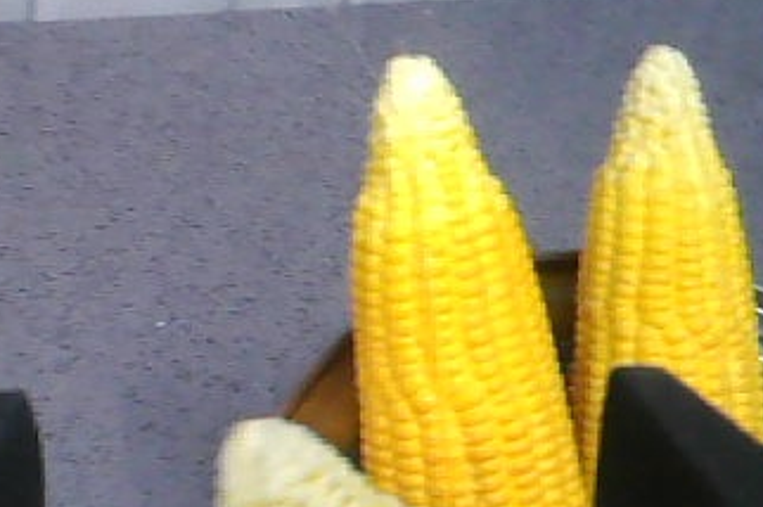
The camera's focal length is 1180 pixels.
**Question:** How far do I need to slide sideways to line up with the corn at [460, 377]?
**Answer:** 3.3 centimeters right to line up with the corn at [460, 377].

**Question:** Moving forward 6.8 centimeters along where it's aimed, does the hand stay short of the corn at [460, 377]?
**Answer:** Yes.

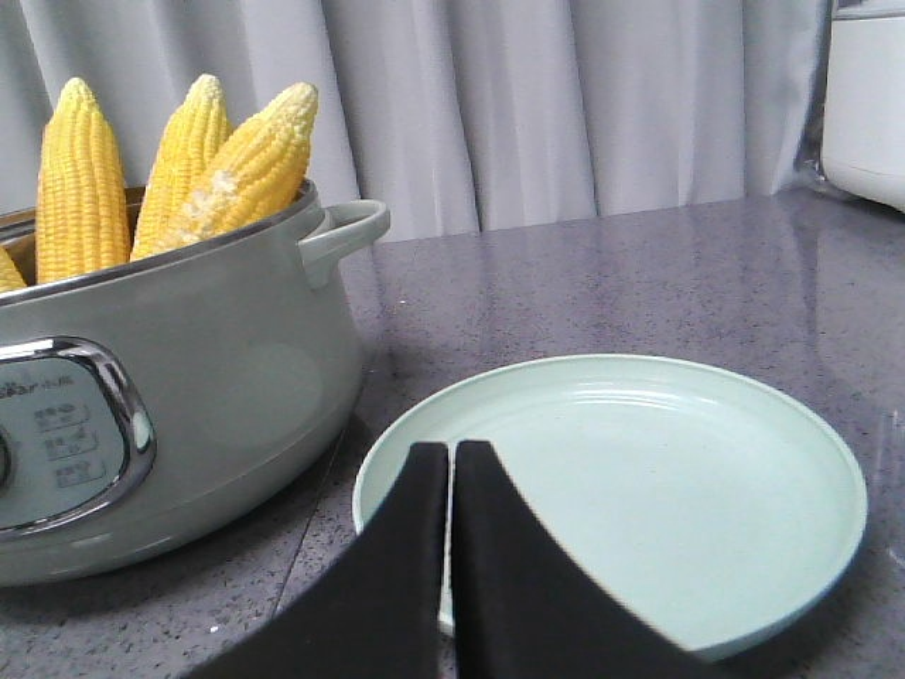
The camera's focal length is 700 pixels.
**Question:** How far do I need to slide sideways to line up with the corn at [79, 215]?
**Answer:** 20.7 centimeters left to line up with the corn at [79, 215].

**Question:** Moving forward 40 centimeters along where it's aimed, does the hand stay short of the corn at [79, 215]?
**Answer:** No.

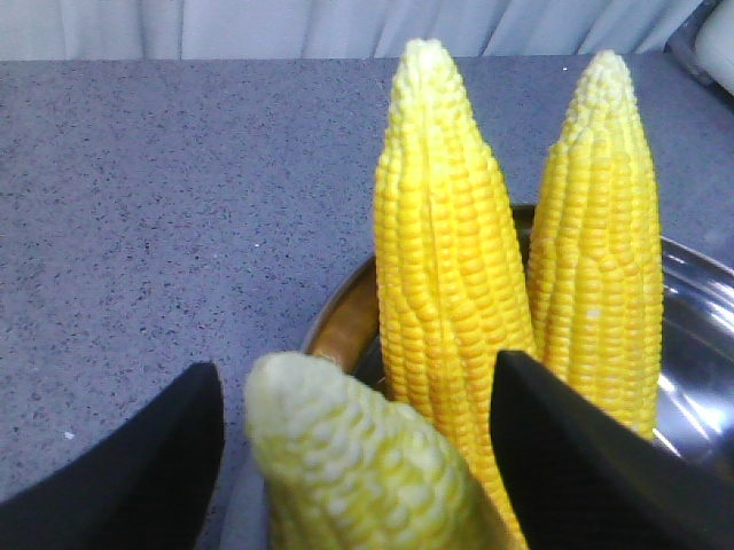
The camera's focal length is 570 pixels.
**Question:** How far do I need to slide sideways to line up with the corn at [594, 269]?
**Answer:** 8.4 centimeters right to line up with the corn at [594, 269].

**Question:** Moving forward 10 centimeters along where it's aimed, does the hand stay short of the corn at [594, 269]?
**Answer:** No.

